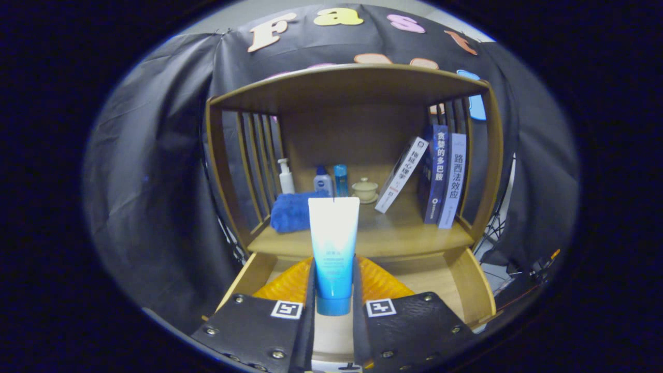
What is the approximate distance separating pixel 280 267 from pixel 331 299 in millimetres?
380

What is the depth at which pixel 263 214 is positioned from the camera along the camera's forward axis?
443 mm

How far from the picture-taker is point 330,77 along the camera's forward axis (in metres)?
0.243

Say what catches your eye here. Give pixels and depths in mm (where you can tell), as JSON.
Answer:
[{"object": "blue-and-white tube", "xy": [333, 243], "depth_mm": 120}, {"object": "white pump bottle", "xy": [286, 177], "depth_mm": 542}, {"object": "cream lidded cup", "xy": [364, 189], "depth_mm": 514}, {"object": "folded blue towel", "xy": [292, 213], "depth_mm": 406}, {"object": "wooden drawer", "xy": [469, 289]}]

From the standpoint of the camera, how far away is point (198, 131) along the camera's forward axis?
0.512 meters

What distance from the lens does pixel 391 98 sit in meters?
0.395

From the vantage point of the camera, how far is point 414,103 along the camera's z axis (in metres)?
0.441

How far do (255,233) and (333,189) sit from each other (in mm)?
326

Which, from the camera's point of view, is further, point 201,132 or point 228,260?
point 228,260

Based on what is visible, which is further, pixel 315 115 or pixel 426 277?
pixel 315 115

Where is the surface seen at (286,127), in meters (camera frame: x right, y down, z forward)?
(-0.181, -0.280, 0.568)

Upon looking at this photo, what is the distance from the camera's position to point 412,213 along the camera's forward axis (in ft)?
1.479

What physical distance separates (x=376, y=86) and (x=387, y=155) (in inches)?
12.16

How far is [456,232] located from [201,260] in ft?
3.151

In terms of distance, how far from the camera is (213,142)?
10.01 inches

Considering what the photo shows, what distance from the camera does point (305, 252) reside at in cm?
33.4

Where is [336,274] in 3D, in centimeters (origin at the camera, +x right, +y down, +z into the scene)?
(0.1, 7.1, 11.6)

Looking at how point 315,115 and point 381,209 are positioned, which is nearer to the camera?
point 381,209
